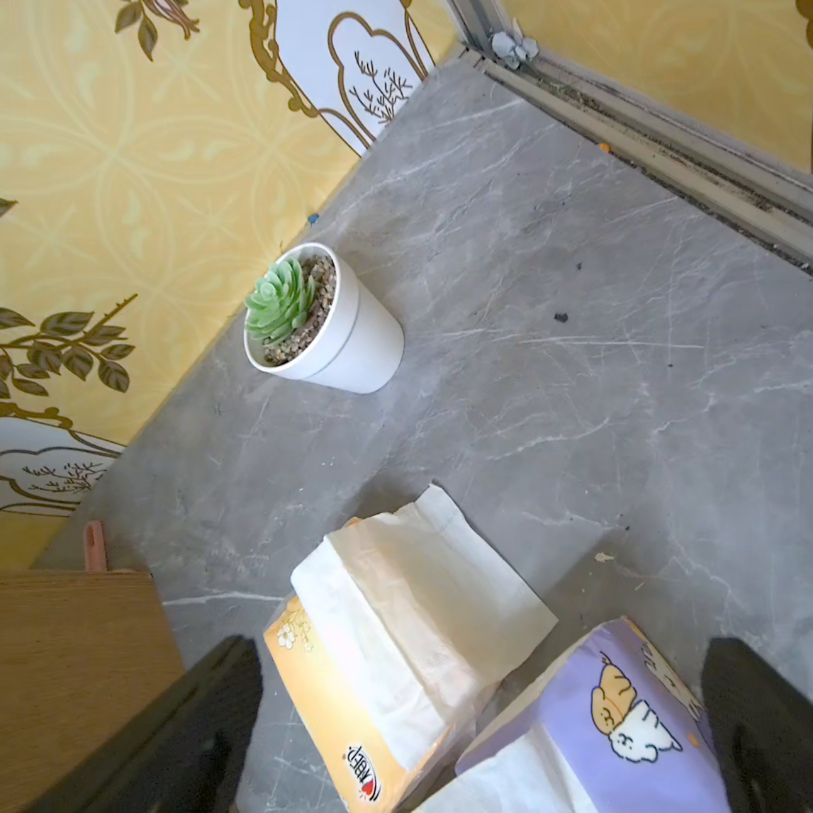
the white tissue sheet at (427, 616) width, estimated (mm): 110
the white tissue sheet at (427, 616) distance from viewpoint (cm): 26.6
